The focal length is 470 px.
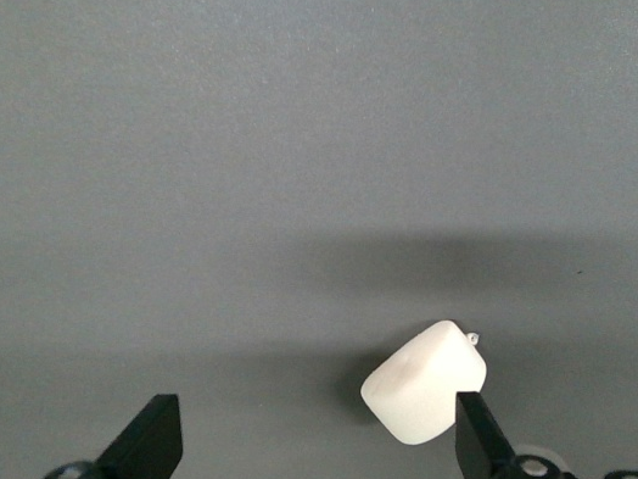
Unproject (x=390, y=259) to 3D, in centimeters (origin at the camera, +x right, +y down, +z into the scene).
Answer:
(3.8, 1.0, 24.7)

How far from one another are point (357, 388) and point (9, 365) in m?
0.196

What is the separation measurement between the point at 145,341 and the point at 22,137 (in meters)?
0.122

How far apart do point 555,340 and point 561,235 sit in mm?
59

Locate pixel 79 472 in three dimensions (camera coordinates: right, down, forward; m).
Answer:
(-0.054, 0.053, 0.109)

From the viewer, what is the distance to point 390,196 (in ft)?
0.789

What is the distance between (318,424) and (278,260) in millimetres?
99

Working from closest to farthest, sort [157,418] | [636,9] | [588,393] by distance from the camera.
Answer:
[157,418] → [636,9] → [588,393]

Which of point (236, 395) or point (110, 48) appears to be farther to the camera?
point (236, 395)

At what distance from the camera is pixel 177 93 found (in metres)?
0.238

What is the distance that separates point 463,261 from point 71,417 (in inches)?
9.43

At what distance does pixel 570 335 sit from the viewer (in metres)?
0.249

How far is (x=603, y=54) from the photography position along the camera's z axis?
0.720ft

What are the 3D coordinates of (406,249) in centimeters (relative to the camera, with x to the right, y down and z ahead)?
(4.6, 0.5, 24.5)

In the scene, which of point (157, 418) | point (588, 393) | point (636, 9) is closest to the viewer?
point (157, 418)

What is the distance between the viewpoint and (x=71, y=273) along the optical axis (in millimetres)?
261

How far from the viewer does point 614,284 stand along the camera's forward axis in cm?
24.2

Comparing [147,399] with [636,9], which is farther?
[147,399]

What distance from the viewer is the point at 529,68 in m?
0.223

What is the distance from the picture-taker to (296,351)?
0.261 meters

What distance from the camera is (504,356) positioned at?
0.254m

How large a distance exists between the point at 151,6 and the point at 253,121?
71 mm

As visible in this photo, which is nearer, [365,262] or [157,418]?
[157,418]
